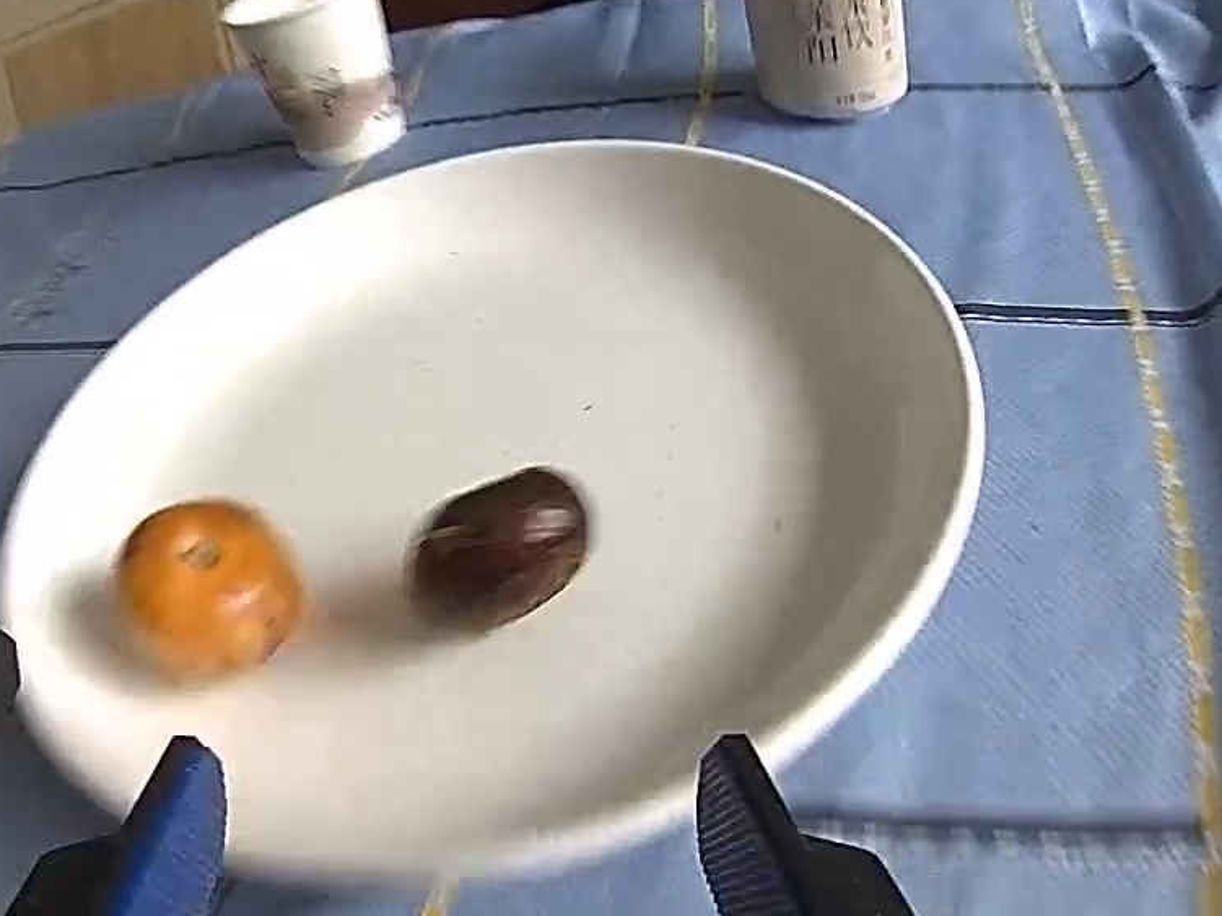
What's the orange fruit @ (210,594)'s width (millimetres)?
About 41 millimetres.

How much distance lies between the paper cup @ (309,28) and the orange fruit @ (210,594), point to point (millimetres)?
About 288 millimetres.

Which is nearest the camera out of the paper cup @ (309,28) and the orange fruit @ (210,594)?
The orange fruit.

